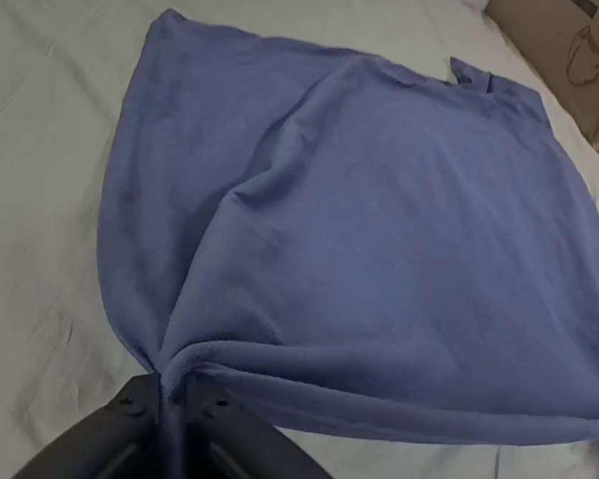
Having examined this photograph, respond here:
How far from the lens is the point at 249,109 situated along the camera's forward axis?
14.29 inches

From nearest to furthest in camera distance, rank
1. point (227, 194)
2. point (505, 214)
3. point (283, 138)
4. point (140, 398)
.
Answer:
1. point (140, 398)
2. point (227, 194)
3. point (283, 138)
4. point (505, 214)

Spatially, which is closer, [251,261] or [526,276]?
[251,261]

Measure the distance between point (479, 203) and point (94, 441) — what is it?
0.40 metres

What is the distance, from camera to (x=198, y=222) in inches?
10.78

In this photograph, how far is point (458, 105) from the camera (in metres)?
0.51

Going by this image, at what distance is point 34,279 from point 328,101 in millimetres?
314

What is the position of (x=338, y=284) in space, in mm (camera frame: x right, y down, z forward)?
(26, 29, 273)

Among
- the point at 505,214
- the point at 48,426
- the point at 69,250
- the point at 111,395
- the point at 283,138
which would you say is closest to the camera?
the point at 48,426

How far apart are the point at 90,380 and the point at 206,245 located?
0.11 meters

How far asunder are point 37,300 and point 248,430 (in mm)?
187

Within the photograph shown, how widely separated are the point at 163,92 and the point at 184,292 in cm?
20.7

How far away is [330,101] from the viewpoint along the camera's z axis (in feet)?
1.31

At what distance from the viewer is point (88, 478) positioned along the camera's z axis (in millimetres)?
60

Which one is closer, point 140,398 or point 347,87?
point 140,398

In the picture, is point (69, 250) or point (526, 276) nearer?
point (69, 250)

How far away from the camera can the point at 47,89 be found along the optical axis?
0.30 metres

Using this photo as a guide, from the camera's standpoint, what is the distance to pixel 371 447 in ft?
0.77

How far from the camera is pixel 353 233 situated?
0.31 metres

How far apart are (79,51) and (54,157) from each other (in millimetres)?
158

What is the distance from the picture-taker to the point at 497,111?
540 mm

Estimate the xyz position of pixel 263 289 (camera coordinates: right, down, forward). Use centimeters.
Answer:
(-2.1, 3.0, 24.8)

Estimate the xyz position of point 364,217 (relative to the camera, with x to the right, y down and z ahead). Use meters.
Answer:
(0.052, -0.017, 0.324)
